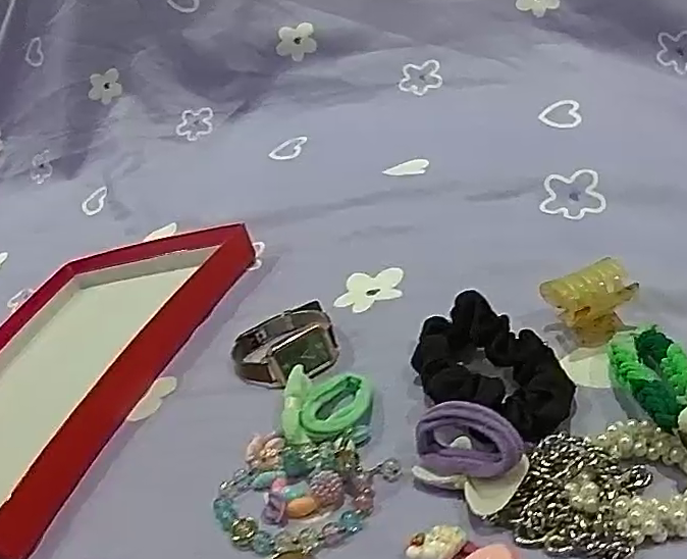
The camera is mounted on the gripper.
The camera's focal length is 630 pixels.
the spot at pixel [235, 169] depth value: 23.7 inches
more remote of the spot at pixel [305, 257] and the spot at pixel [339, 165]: the spot at pixel [339, 165]
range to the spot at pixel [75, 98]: 28.0 inches
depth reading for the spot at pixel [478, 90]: 22.1 inches
